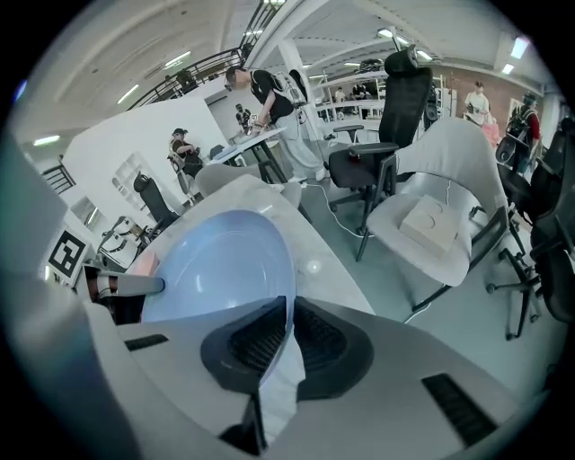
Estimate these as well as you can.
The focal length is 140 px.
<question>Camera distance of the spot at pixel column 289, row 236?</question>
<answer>20.7 cm, roughly.</answer>
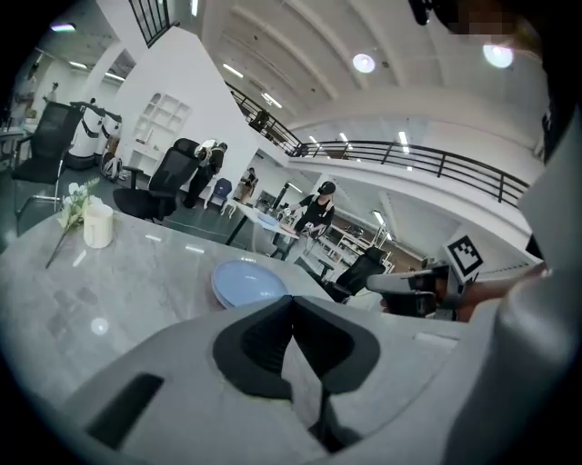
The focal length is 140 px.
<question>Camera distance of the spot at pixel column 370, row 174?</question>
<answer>272.5 cm, roughly.</answer>
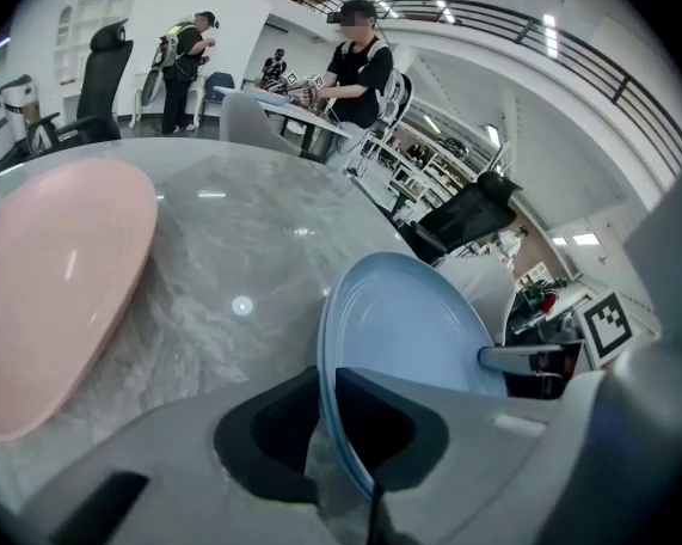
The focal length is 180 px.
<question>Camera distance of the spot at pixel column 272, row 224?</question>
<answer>19.5 cm, roughly.</answer>
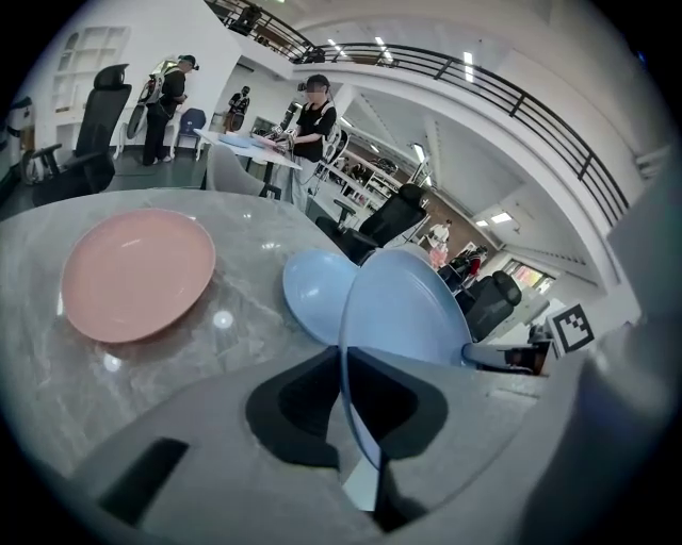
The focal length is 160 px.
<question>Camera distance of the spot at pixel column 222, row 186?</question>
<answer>58.8 cm, roughly.</answer>
